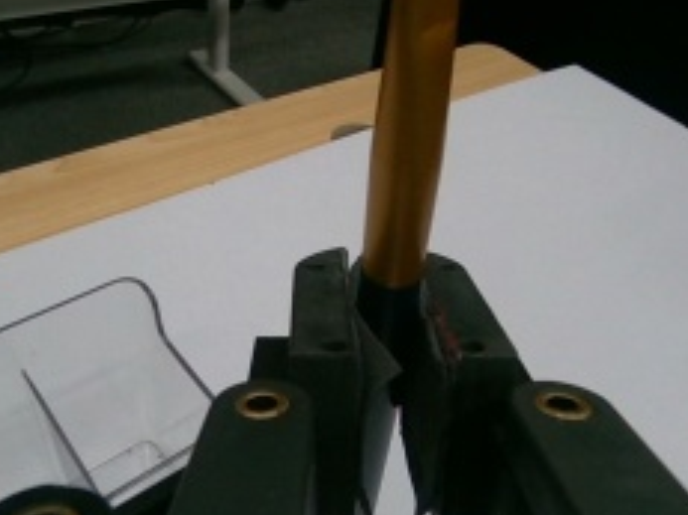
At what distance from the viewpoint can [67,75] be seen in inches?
69.50

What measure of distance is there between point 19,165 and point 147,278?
1298 millimetres

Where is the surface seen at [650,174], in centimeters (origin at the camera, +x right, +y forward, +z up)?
(23.2, 50.4, 6.3)

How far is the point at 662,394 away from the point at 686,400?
1.2cm

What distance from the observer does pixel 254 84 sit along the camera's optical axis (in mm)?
1894

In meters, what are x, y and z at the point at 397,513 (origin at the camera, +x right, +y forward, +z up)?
(0.023, 0.273, -0.109)

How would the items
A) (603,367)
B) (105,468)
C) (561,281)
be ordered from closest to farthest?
1. (105,468)
2. (603,367)
3. (561,281)

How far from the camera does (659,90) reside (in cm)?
86.6

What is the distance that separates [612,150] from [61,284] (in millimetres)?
417

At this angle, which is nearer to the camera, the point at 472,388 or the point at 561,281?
the point at 472,388

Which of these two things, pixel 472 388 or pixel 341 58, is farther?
pixel 341 58

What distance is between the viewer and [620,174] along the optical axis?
497 millimetres

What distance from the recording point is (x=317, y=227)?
400 mm

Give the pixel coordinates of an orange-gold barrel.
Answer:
(409,126)

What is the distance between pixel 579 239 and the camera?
1.416 feet

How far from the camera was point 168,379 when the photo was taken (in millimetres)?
223

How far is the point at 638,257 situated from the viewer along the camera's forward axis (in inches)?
16.82

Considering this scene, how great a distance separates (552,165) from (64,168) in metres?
0.353
